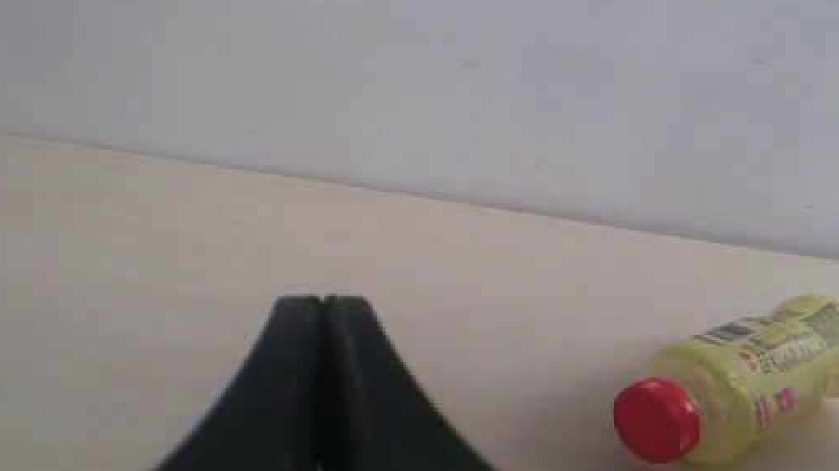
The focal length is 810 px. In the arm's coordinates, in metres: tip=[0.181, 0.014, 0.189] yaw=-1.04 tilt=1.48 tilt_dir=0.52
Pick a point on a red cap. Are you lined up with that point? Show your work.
Red cap: pixel (658, 420)
Going straight down, the gripper lands: below the image
Offset right in the image ≈ 0.205 m
Offset up in the image ≈ 0.225 m
Image right, in the arm's axes = (cos(yaw), sin(yaw)) = (cos(-1.04), sin(-1.04)) = (0.506, -0.862)
Image up, in the arm's axes = (-sin(yaw), cos(yaw)) = (0.862, 0.506)
Move = offset right * image right + offset up * image up = 0.205 * (0.506, -0.862) + 0.225 * (0.862, 0.506) = (0.298, -0.063) m
New position = tip + move = (0.181, 0.014) + (0.298, -0.063) = (0.479, -0.049) m
Distance to move = sqrt(0.298^2 + (-0.063)^2) = 0.305 m
Lined up (within 0.02 m)? 0.305 >= 0.02, so no
